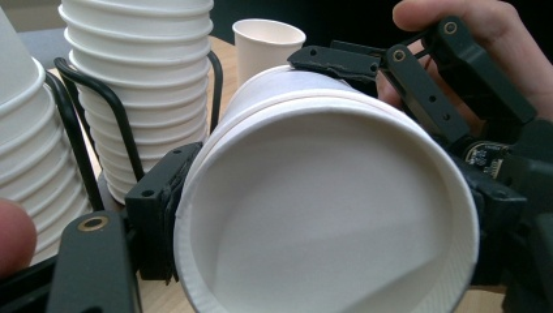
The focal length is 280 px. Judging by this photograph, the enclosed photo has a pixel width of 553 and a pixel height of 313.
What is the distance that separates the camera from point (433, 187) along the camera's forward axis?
71 mm

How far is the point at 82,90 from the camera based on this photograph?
0.178 meters

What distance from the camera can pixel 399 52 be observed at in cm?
11.6

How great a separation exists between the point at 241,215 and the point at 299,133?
0.026m

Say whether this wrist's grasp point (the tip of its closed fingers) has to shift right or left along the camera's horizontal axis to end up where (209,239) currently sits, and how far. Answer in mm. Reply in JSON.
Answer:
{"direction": "left", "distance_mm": 27}

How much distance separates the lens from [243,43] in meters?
0.325

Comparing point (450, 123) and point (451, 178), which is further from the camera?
point (450, 123)

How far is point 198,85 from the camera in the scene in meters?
0.197

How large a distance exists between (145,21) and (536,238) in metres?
0.177

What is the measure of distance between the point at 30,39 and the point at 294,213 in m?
1.735

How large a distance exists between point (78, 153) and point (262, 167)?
13.8 centimetres

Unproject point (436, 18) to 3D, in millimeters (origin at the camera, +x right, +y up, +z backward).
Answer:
(66, 57, -116)

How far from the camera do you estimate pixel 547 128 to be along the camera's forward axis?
0.110m

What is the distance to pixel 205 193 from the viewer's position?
72 millimetres

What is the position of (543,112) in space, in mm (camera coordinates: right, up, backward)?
(117, 19, -123)

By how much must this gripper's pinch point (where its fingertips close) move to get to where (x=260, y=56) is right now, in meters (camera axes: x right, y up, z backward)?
(-0.028, 0.123, -0.215)

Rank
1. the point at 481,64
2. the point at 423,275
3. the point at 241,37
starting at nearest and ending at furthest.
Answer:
the point at 423,275 < the point at 481,64 < the point at 241,37

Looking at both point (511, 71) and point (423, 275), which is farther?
point (511, 71)

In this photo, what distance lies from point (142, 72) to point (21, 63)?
0.175 feet

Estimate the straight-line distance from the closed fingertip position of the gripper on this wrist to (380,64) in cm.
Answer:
6.0

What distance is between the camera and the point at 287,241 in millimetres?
76

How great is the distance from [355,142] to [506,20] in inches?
4.17

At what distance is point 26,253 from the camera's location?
66 mm

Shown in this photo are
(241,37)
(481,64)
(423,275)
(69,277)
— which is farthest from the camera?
(241,37)

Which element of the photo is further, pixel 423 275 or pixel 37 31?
pixel 37 31

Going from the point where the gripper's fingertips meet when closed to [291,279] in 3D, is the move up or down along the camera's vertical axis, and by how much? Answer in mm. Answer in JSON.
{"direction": "down", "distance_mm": 27}

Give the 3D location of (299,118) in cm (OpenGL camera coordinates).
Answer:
(0.5, 0.9, -6.6)
